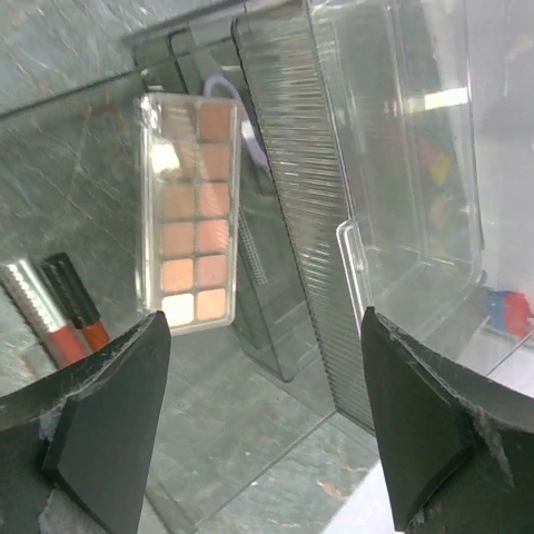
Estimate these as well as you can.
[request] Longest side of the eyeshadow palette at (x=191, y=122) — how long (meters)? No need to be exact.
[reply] 0.13
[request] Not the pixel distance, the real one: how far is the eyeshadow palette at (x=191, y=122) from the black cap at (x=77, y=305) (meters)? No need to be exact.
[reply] 0.11
